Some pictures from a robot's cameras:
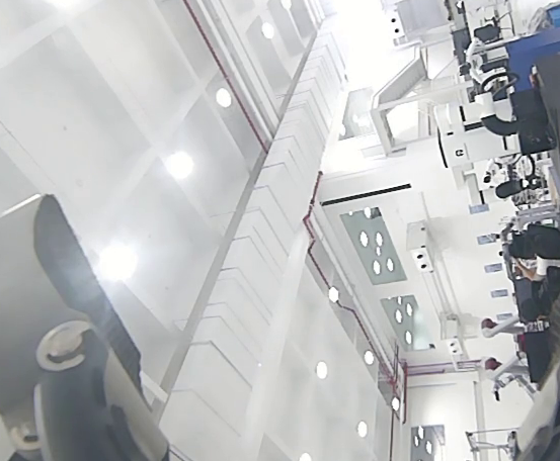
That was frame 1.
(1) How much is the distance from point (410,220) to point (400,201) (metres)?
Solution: Approx. 0.34 metres
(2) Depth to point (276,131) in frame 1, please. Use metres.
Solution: Approx. 6.53 metres
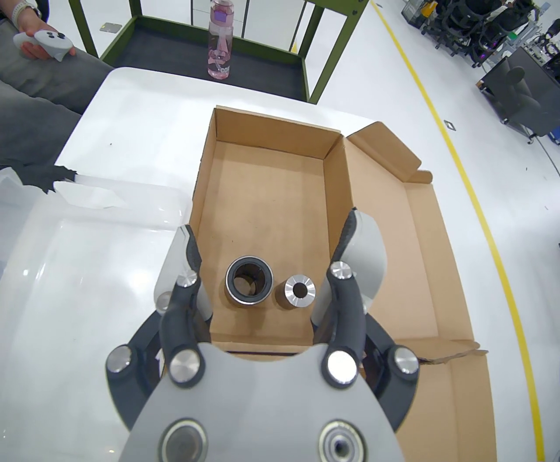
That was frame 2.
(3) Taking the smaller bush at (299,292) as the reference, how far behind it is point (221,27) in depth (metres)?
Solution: Approx. 0.33 metres
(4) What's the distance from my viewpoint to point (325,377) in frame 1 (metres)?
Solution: Approx. 6.68 metres
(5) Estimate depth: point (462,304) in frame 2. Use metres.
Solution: Approx. 0.35 metres
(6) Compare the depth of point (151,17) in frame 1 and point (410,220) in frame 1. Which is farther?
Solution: Point (410,220) in frame 1
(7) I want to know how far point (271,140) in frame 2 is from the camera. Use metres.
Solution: Approx. 0.37 metres
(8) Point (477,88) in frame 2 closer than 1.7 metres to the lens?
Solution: No
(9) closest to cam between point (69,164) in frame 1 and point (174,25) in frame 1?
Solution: Point (69,164) in frame 1
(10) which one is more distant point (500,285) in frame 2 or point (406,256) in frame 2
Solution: Point (500,285) in frame 2
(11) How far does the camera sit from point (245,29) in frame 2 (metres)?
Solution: Approx. 1.44 metres
